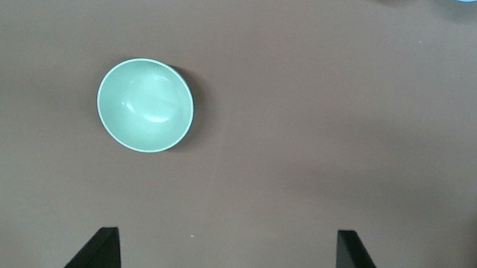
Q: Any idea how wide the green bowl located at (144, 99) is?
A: 134 mm
